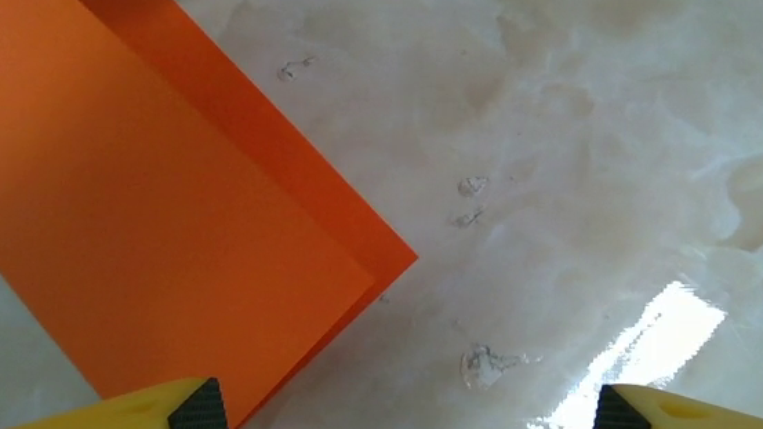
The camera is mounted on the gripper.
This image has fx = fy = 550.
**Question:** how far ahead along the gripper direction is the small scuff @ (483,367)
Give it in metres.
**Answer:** 0.059 metres ahead.

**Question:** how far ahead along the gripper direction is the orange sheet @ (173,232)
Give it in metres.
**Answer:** 0.049 metres ahead.

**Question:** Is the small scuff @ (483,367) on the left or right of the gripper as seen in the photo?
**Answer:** That's right.

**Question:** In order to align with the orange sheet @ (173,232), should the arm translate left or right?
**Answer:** Left for the orange sheet @ (173,232).

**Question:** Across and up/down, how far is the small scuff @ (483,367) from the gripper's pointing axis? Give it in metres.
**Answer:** Go 0.023 metres to the right and 0.044 metres down.

